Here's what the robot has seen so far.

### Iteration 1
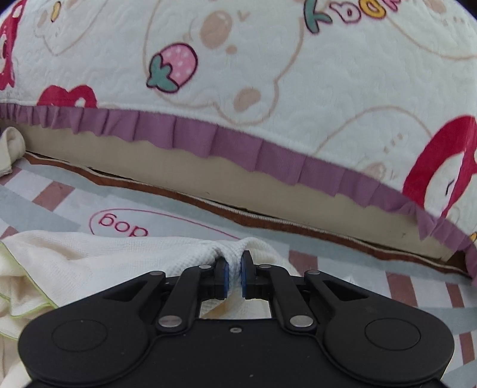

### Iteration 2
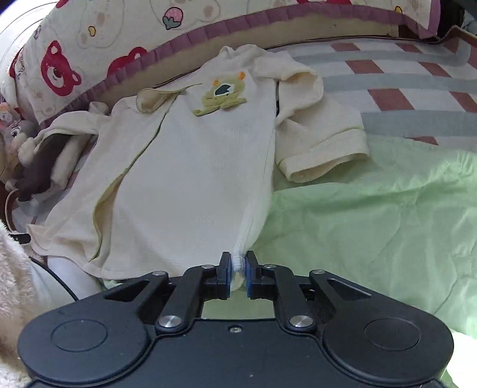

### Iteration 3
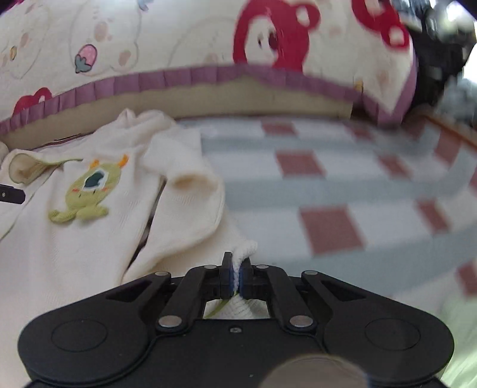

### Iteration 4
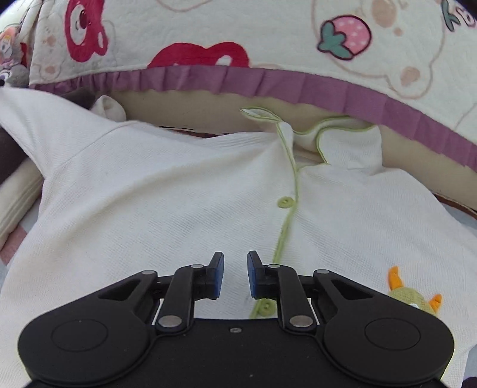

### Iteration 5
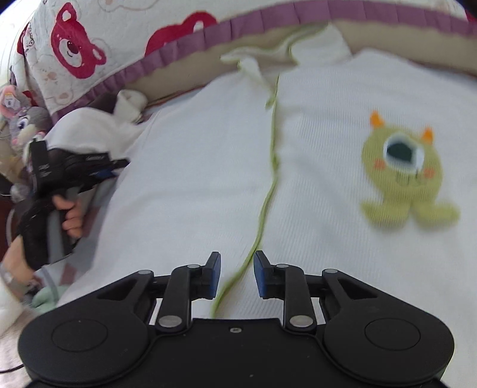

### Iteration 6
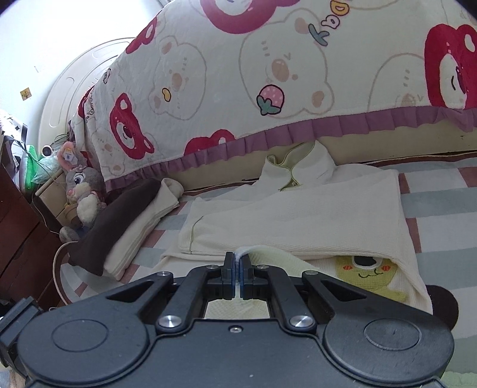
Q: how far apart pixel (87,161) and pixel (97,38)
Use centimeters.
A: Best guess: 122.5 cm.
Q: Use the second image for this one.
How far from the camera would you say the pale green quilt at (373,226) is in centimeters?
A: About 19.9 cm.
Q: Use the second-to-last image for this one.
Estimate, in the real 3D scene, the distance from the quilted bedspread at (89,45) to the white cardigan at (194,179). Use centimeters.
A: Around 47.3 cm, point to point.
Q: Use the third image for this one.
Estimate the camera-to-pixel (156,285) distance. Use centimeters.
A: It's roughly 7.8 cm from the lens.
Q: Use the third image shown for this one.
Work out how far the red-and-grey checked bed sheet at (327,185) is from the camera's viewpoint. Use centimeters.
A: 29.6 cm from the camera.
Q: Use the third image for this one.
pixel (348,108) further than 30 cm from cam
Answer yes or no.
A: Yes.
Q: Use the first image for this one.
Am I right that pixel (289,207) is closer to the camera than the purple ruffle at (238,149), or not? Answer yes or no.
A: No.
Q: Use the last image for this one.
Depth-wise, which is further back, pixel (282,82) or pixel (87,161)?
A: Pixel (87,161) sits farther back.
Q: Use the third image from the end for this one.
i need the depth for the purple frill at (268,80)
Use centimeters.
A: About 27.9 cm from the camera.
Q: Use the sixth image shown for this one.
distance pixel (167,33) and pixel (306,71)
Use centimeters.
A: That's roughly 36.2 cm.
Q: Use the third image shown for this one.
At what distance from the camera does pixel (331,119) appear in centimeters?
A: 48.3 cm.
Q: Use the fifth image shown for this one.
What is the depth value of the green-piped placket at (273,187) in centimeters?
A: 25.0 cm or so.
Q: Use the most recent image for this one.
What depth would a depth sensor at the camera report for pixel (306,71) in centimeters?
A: The depth is 36.2 cm.
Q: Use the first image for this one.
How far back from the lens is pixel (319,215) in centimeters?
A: Looks like 32.6 cm.
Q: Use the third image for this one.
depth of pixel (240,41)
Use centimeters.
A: 34.6 cm, roughly.
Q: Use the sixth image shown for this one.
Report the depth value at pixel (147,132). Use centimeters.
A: About 65.2 cm from the camera.
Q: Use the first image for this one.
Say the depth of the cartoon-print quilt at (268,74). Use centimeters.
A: The depth is 21.8 cm.
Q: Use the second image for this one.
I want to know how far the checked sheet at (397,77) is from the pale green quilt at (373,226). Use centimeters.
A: I get 34.2 cm.
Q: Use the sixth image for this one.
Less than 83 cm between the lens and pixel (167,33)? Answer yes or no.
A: Yes.
